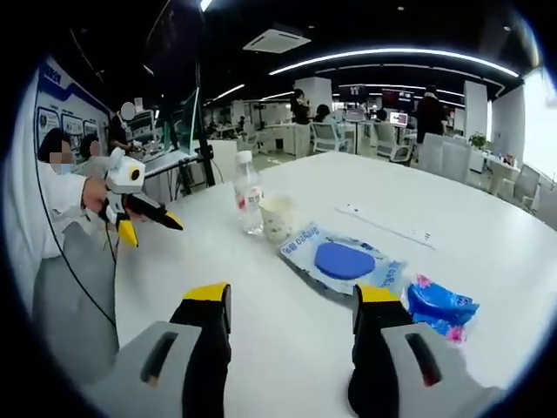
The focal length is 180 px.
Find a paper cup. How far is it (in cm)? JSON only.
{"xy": [281, 222], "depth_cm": 33.4}
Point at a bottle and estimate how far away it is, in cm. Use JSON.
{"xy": [248, 189], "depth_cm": 34.6}
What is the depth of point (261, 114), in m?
5.085
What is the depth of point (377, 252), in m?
0.290
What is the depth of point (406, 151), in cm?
229.9
